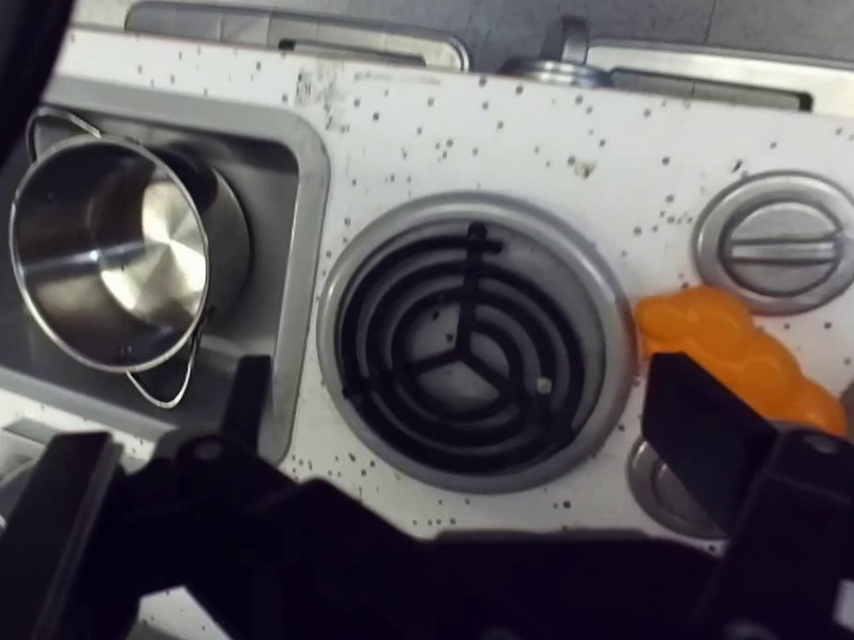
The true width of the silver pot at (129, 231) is 13.4 cm.
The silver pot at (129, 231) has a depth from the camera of 40.8 cm.
